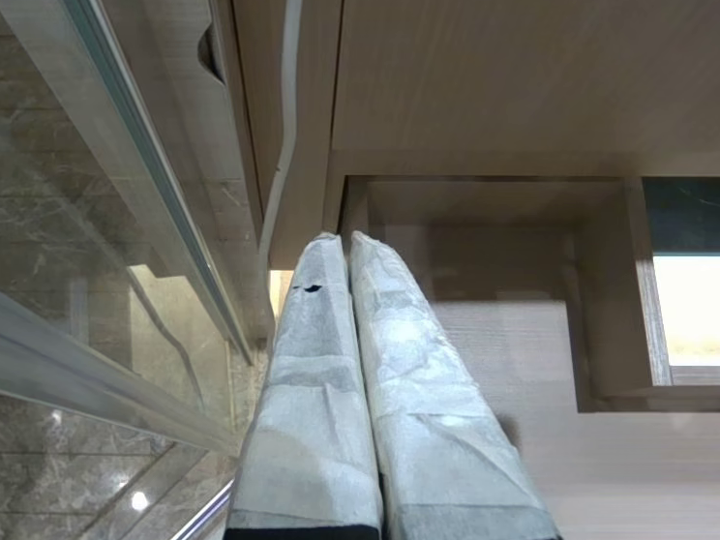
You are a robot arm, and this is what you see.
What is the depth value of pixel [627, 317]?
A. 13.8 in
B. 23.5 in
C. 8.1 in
B
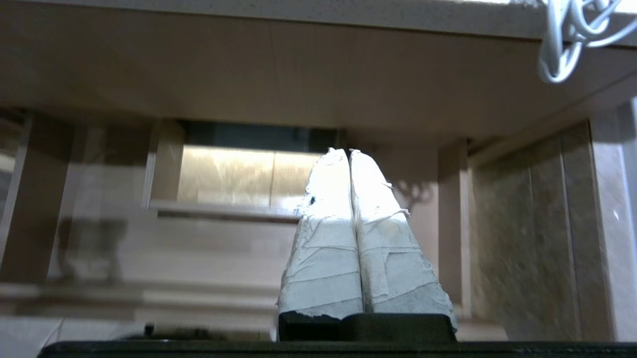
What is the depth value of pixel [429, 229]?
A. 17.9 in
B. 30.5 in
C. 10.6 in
B
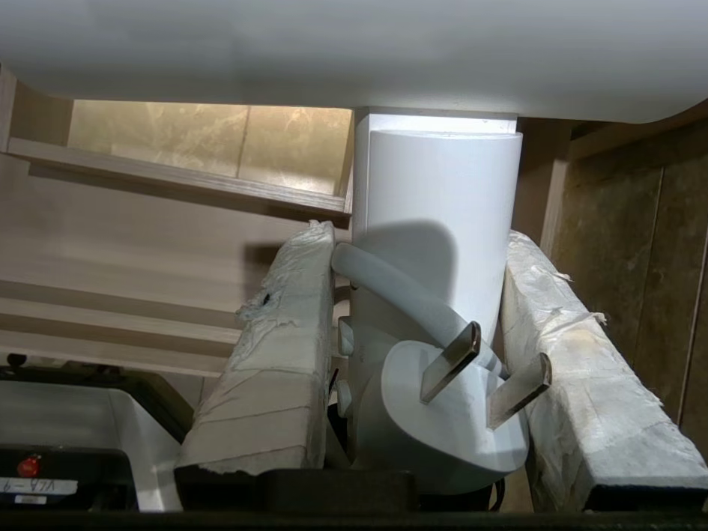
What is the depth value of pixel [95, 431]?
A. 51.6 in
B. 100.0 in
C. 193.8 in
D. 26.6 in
D
